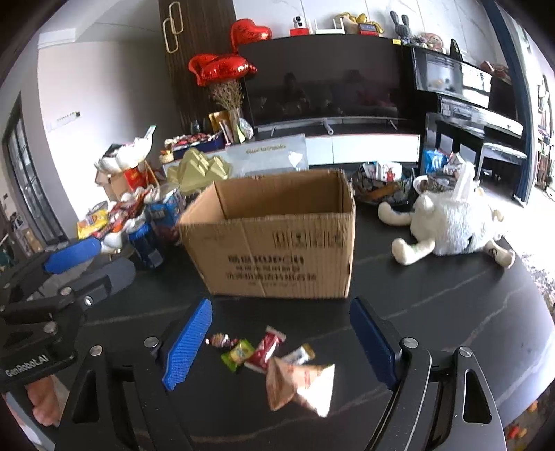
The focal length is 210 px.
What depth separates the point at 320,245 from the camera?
25.2 centimetres

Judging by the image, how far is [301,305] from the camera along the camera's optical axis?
0.324m

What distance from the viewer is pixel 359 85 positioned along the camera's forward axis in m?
1.236

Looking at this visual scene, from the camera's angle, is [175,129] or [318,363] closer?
[318,363]

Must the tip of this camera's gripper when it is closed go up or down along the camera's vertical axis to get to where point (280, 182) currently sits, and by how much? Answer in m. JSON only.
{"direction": "up", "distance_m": 0.135}

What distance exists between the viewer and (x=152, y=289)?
39.3 centimetres

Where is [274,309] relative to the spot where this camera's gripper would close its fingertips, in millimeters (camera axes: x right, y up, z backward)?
(-11, -76, -196)

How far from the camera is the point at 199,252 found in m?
0.293

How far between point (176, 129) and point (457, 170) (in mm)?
3923

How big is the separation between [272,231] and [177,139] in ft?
5.480

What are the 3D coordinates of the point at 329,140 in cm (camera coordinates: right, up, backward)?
(32.1, 65.0, -128.5)

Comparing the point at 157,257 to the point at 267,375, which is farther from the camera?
the point at 157,257

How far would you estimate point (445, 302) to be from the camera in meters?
0.264

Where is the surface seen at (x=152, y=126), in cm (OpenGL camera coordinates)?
(-41.1, 35.9, -52.4)

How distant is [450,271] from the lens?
30.7cm

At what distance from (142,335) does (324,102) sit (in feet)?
5.639

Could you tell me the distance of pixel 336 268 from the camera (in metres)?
0.272

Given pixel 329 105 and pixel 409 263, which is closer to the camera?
pixel 409 263

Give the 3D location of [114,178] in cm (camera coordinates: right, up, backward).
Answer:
(-179.8, 65.0, -172.8)

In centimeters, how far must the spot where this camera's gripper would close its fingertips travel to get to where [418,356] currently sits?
8.7

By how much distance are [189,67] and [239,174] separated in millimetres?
1460

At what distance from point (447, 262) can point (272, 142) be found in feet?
1.567

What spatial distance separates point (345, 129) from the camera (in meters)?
1.339

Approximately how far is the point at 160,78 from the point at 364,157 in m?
3.517

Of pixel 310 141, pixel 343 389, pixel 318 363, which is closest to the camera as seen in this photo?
pixel 343 389

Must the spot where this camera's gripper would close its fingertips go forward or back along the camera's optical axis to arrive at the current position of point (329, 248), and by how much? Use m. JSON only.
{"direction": "forward", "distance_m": 0.123}

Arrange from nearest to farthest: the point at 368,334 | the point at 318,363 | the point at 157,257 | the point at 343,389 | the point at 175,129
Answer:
1. the point at 368,334
2. the point at 343,389
3. the point at 318,363
4. the point at 157,257
5. the point at 175,129
